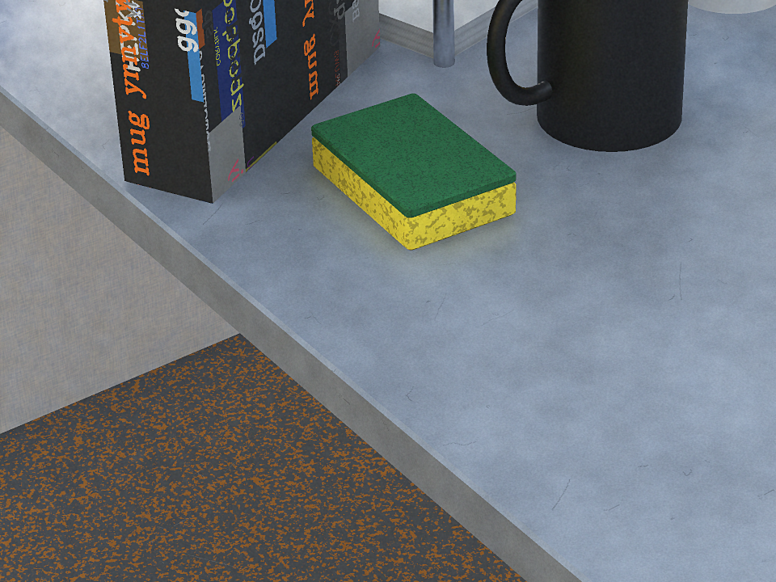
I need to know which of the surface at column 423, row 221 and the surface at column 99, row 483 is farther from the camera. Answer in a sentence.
It would be the surface at column 99, row 483.

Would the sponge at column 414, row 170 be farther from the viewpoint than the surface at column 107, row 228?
no

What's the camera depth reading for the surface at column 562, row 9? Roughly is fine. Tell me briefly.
Looks like 113 centimetres.

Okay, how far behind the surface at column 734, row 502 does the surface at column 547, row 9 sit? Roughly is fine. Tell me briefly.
Something like 22 centimetres.

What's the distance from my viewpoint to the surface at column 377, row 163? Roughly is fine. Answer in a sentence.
It's 111 centimetres away.

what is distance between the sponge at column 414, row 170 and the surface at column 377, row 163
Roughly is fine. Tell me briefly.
approx 2 centimetres

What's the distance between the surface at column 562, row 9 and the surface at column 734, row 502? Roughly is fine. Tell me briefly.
Around 32 centimetres.

